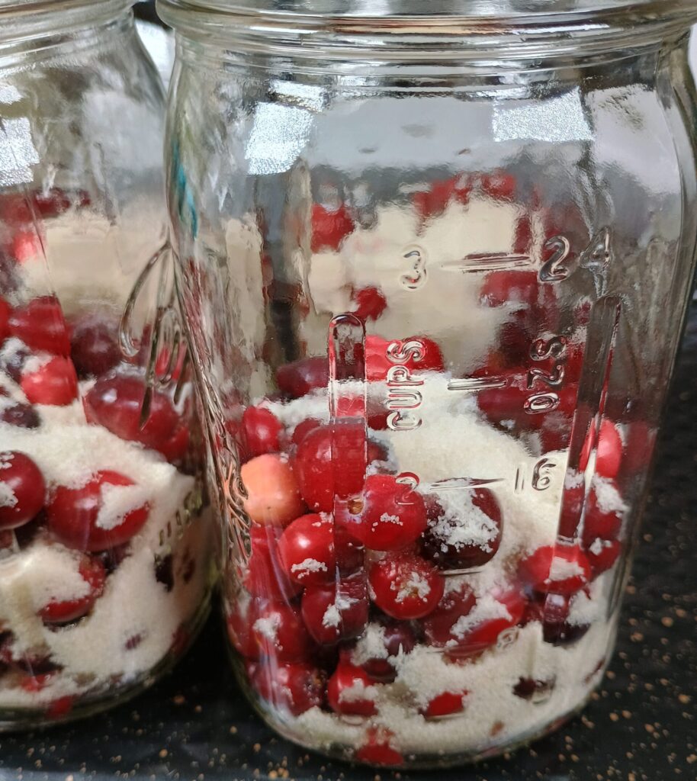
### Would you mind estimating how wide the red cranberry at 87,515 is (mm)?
15 mm

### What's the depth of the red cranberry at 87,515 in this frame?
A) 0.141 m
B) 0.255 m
B

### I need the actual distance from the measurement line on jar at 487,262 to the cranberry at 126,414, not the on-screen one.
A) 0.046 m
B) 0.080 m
B

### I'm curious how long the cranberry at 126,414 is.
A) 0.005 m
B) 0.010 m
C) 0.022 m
C

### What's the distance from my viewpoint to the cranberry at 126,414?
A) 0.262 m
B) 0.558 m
A

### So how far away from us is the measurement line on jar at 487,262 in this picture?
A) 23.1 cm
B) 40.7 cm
A

